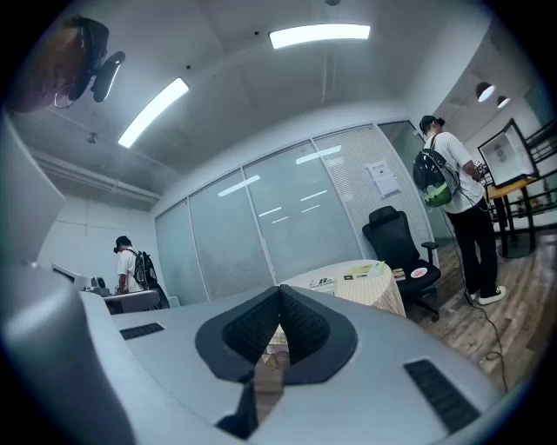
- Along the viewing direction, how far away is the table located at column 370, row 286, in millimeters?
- 545 mm.
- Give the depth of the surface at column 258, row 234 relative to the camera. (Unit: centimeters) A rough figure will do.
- 164 cm.
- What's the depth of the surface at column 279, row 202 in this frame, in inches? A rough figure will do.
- 65 in.
